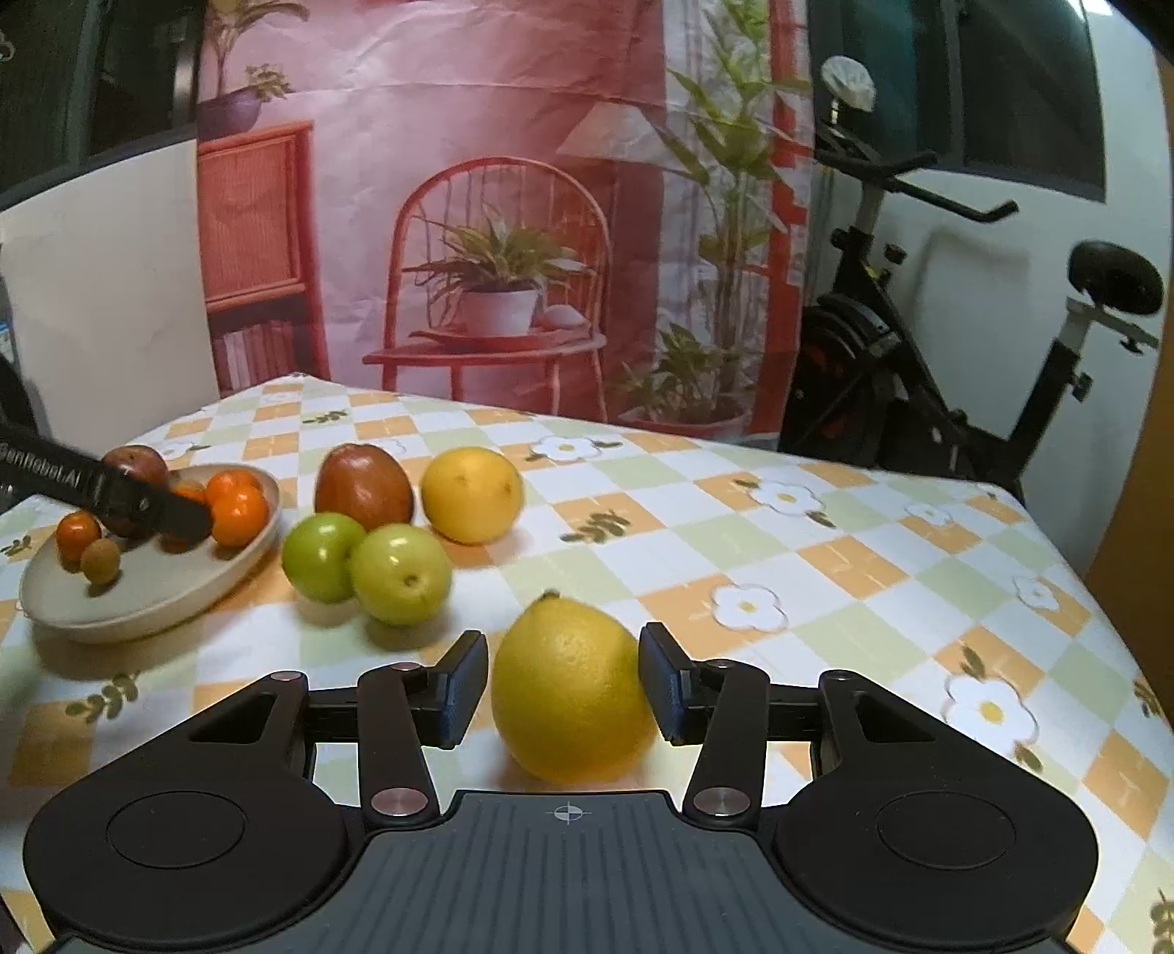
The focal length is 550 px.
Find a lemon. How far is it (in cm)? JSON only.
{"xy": [470, 492], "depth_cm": 28.4}
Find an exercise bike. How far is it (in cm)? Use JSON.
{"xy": [866, 402], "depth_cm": 111.0}
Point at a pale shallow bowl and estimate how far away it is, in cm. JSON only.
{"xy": [148, 591], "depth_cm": 25.1}
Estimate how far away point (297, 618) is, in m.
0.251
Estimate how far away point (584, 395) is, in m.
1.078
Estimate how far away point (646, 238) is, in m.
0.962
